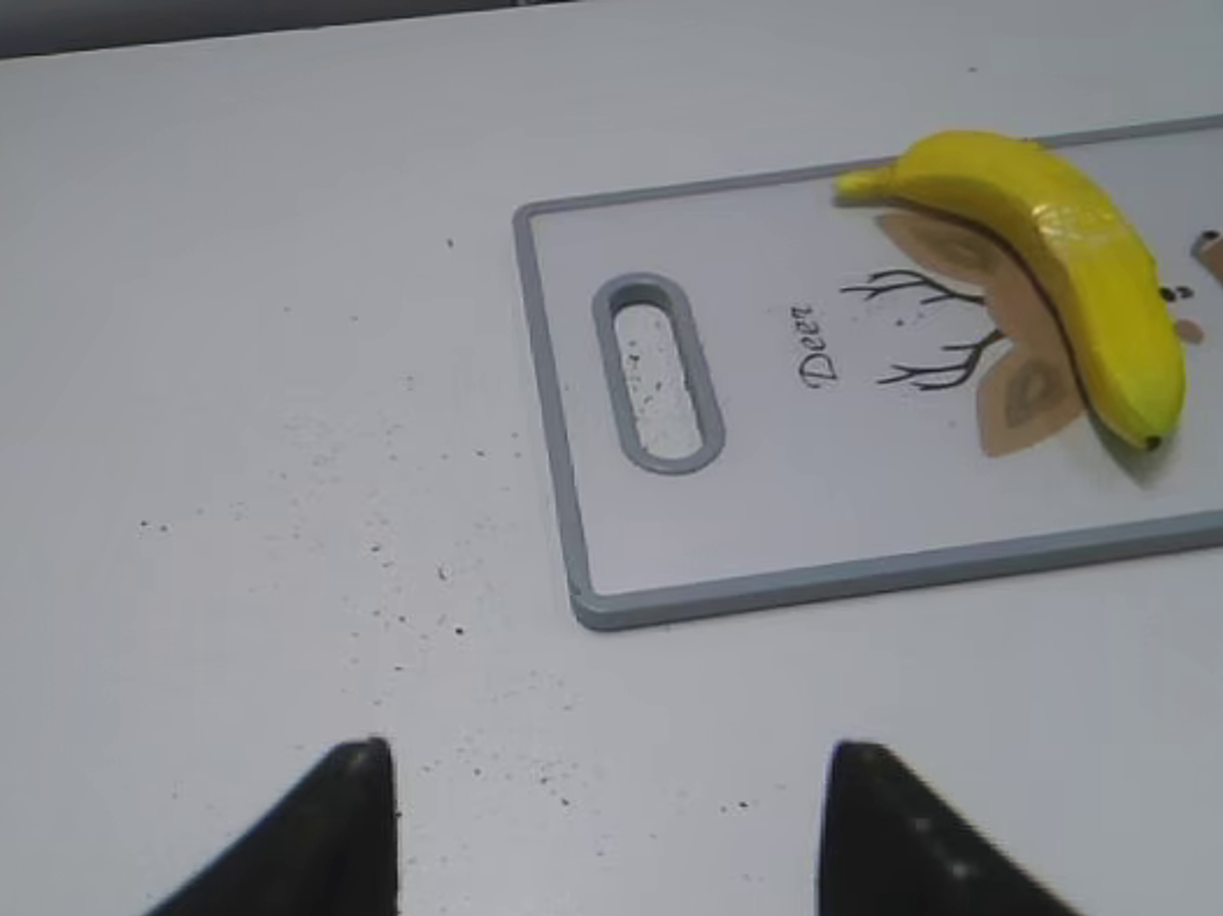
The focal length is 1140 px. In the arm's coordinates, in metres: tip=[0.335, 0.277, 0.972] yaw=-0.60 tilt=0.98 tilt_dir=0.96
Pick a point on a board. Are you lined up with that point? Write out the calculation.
Board: at (861, 524)
Going straight down, the gripper lands: below the picture
Gap right in the picture ≈ 0.096 m
Gap up in the picture ≈ 0.191 m
Picture right, in the arm's axes = (cos(yaw), sin(yaw)) = (cos(-0.60), sin(-0.60)) = (0.825, -0.565)
Picture up, in the arm's axes = (-sin(yaw), cos(yaw)) = (0.565, 0.825)
Move = gap right × picture right + gap up × picture up = 0.096 × (0.825, -0.565) + 0.191 × (0.565, 0.825) = (0.187, 0.103) m
New position = tip + move = (0.335, 0.277) + (0.187, 0.103) = (0.522, 0.380) m
Distance to move = √(0.187² + 0.103²) = 0.213 m
Lined up (within 0.02 m)? 0.213 ≥ 0.02, so no
